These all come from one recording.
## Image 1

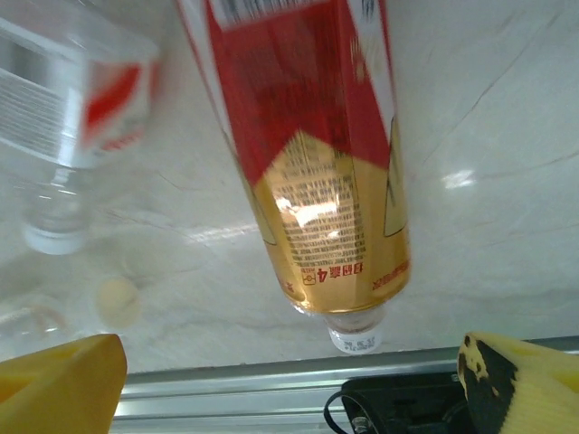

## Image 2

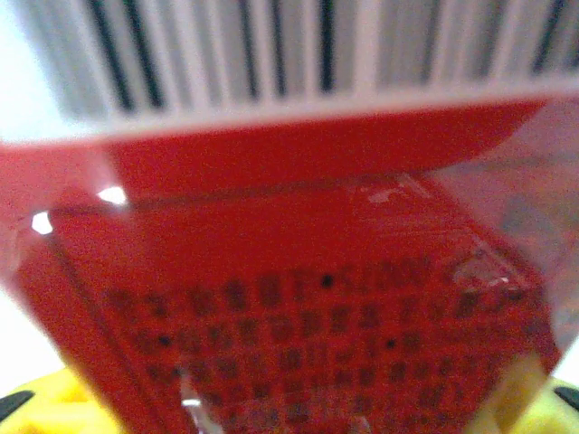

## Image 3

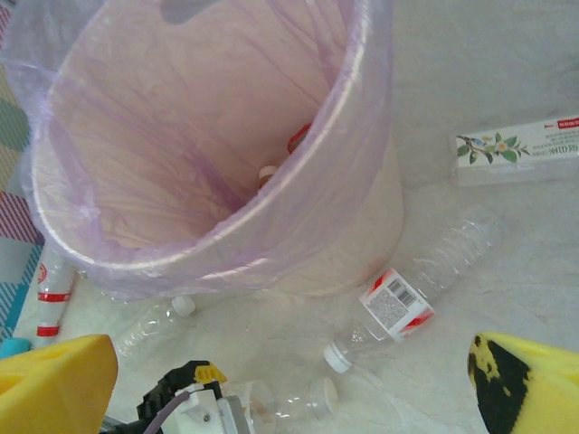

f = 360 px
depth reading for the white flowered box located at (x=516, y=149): 14 inches
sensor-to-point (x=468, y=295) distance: 15 inches
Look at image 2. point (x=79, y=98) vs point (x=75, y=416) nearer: point (x=75, y=416)
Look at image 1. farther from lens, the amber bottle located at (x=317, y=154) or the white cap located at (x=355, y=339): the white cap
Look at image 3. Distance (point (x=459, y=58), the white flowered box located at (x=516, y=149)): 7 inches
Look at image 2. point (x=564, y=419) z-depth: 2 inches
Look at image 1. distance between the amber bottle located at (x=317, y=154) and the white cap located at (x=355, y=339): 4 inches
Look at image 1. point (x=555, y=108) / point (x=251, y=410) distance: 11 inches
